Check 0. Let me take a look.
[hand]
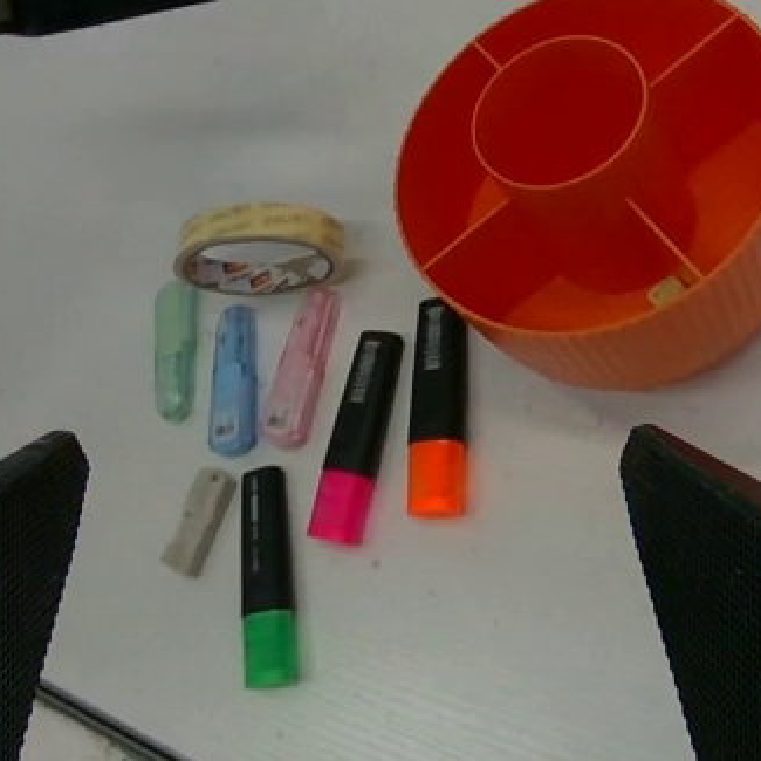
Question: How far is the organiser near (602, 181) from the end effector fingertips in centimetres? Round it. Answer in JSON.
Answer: {"answer_cm": 19}

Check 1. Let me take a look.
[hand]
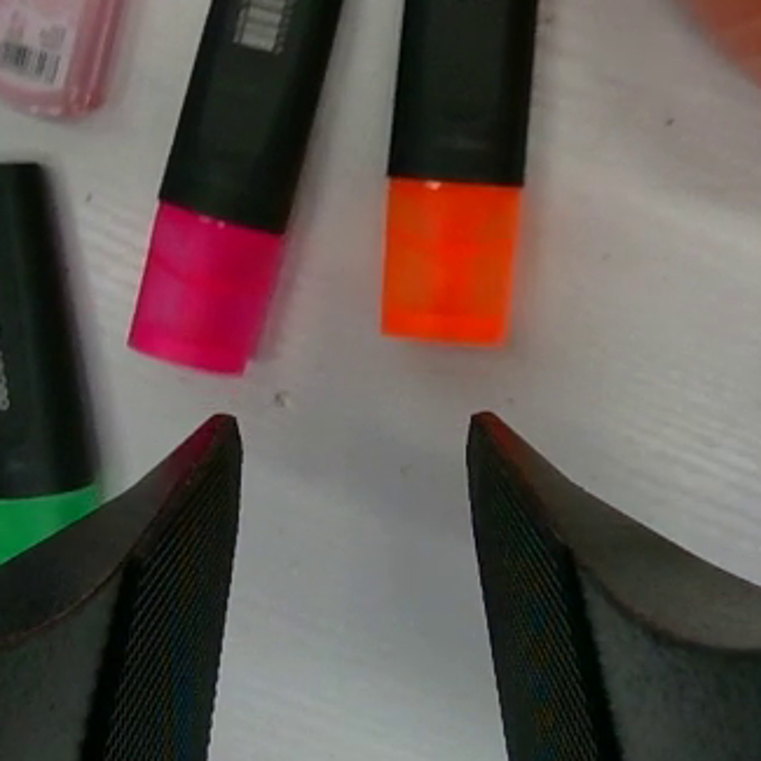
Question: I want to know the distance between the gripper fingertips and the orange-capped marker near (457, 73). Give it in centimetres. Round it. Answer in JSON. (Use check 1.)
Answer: {"answer_cm": 7}

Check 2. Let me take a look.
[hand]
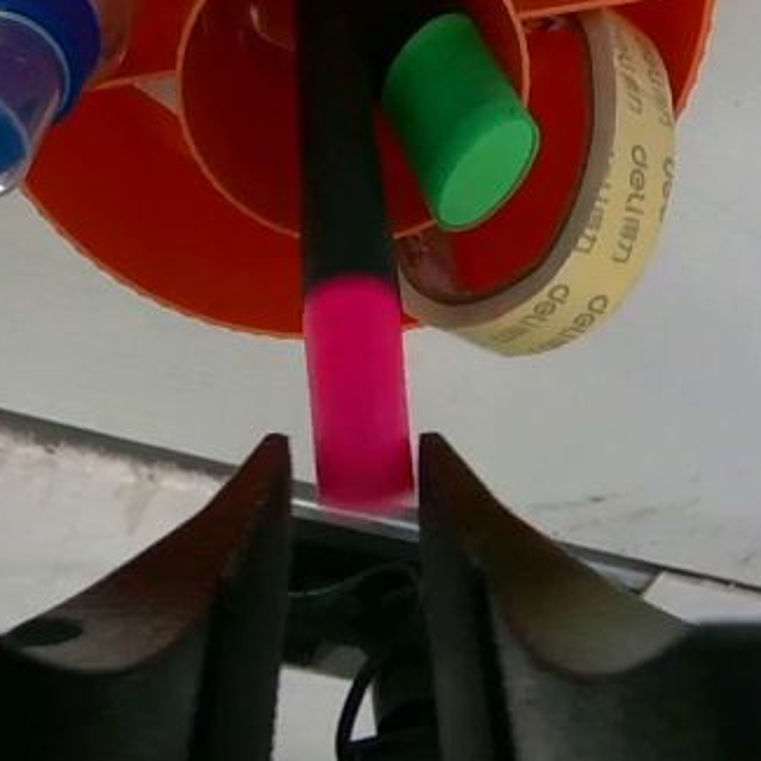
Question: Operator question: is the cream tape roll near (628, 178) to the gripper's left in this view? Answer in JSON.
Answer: {"answer": false}

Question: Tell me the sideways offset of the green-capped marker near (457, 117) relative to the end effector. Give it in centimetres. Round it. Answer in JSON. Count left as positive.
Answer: {"left_cm": -2}

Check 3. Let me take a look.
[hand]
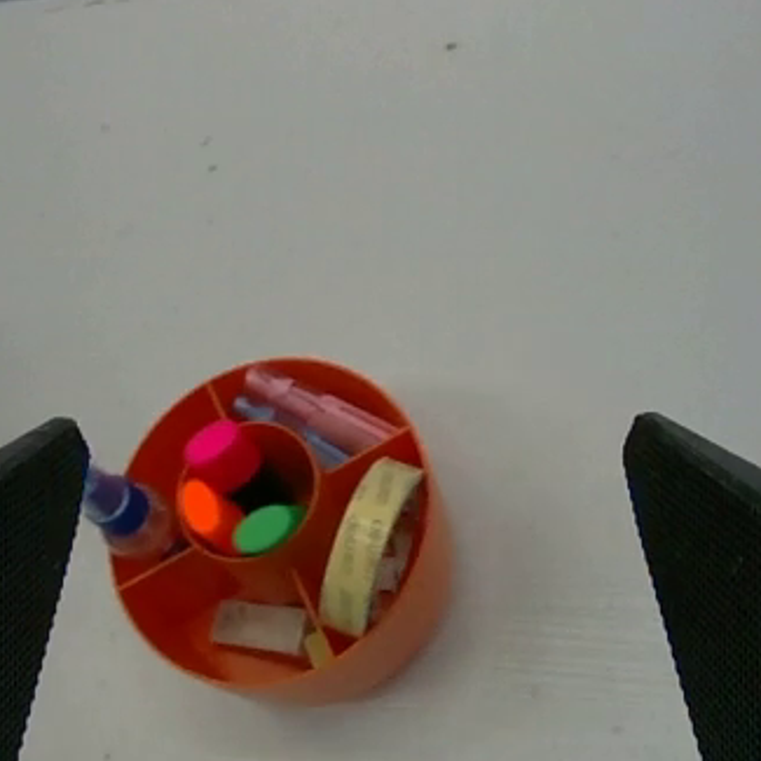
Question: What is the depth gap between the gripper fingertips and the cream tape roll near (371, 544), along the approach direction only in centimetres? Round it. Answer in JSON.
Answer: {"answer_cm": 7}

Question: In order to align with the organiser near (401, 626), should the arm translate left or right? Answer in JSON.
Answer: {"answer": "right"}

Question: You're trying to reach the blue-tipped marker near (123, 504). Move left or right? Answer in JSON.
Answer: {"answer": "left"}

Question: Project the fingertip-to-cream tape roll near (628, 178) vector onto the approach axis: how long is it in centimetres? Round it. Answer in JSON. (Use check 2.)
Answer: {"answer_cm": 5}

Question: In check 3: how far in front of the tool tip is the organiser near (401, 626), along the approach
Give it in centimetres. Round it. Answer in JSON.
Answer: {"answer_cm": 6}

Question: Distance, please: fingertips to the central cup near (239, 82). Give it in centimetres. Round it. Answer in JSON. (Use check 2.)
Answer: {"answer_cm": 8}

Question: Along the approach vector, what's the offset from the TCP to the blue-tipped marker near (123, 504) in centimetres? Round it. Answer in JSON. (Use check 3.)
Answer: {"answer_cm": 10}

